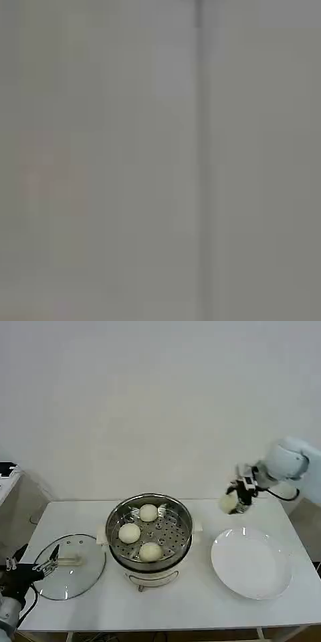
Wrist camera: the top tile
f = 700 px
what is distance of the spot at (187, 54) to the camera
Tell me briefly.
Estimated at 57.3 centimetres.
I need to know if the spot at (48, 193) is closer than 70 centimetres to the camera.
yes
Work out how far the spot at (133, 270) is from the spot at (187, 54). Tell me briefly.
Best guess: 17.5 centimetres.
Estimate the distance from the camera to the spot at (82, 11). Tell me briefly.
Looks like 52.4 centimetres.
